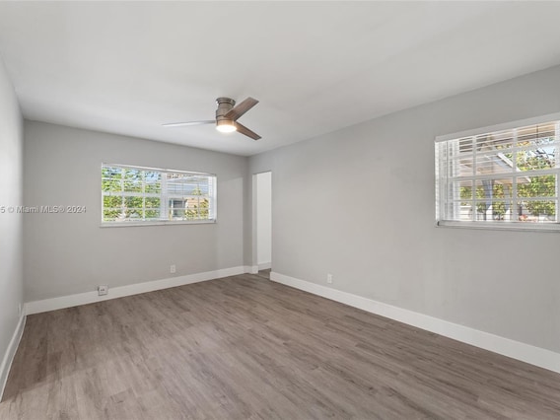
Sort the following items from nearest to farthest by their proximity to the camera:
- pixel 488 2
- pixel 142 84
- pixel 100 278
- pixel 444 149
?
pixel 488 2 < pixel 142 84 < pixel 444 149 < pixel 100 278

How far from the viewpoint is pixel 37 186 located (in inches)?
140

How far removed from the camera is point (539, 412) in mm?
1834

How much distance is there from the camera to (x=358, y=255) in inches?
147

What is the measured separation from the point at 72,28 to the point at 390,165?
3241mm

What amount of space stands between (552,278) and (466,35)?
205 cm

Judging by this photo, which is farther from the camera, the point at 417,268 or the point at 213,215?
the point at 213,215

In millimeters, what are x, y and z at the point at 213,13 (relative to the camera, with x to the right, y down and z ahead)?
(-407, -1198, 1659)

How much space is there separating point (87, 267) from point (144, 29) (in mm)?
3494

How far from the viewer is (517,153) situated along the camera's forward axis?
2.57 m

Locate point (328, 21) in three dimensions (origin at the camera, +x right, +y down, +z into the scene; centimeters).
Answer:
(31, -120, 174)

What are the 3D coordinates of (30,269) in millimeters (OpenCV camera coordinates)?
(-3240, 773, 3479)

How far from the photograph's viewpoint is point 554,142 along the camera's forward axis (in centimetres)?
236

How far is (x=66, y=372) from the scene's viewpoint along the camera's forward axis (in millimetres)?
2231

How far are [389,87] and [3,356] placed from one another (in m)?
4.00

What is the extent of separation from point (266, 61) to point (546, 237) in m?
2.74

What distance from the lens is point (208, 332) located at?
298 cm

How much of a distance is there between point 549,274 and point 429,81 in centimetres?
194

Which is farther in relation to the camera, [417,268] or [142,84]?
[417,268]

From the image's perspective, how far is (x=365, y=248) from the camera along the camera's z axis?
366 cm

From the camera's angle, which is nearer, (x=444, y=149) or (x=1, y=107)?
(x=1, y=107)

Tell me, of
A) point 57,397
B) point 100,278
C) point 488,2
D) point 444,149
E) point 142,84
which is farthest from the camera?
point 100,278

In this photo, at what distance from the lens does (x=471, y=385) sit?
2.11 metres
